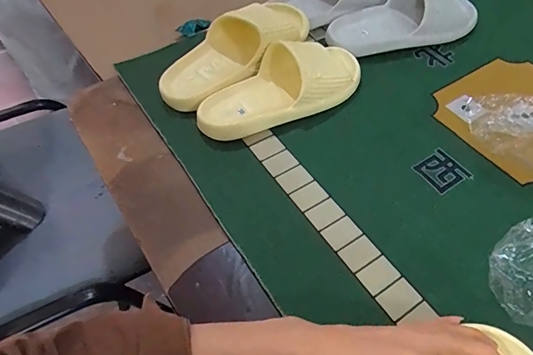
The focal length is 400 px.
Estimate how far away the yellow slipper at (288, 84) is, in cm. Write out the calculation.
Edges: (196, 114), (358, 61)
Physical size across the line of sight: about 23.3 cm
Size in pixels = sqrt((358 - 196)^2 + (114 - 61)^2) = 170 px
Depth = focal length * physical size / size in pixels = 400 * 23.3 / 170 = 54.8 cm
